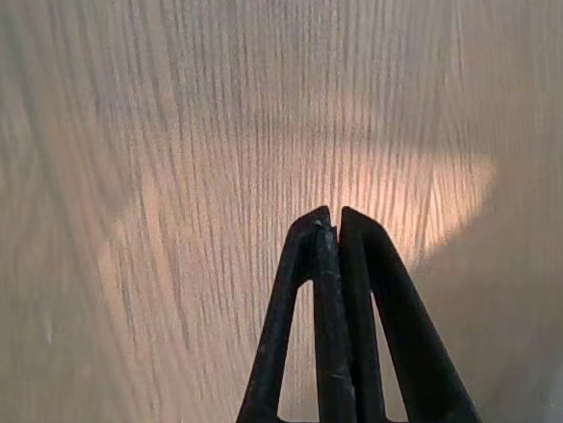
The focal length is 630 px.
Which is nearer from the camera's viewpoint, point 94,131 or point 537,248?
point 94,131

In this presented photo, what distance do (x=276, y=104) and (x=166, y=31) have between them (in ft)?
0.251

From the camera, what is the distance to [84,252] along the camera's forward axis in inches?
17.00

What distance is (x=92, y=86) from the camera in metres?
0.374

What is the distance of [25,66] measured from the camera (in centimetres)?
36.4

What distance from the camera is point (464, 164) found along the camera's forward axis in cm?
41.7

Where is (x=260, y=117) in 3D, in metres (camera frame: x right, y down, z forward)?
(-0.013, -0.057, 0.392)

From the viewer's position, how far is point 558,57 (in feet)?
1.254

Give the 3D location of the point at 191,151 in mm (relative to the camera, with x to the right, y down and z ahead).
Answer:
(-57, -37, 400)

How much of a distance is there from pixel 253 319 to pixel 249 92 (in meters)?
0.177

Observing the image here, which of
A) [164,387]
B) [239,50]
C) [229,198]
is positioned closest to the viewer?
[239,50]

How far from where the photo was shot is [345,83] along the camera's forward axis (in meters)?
0.384

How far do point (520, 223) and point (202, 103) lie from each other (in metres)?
0.234

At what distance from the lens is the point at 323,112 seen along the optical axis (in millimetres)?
393

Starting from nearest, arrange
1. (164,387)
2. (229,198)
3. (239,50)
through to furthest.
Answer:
1. (239,50)
2. (229,198)
3. (164,387)

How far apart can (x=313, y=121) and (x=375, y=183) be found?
0.202ft

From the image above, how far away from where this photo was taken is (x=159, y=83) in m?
0.376

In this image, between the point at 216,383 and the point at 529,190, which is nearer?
the point at 529,190

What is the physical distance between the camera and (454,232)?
1.454ft

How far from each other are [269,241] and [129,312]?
0.120 m

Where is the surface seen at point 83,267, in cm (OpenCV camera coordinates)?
(-13.9, 4.0, 43.9)

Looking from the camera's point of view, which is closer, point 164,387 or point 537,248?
point 537,248

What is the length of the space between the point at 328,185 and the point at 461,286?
0.136 m
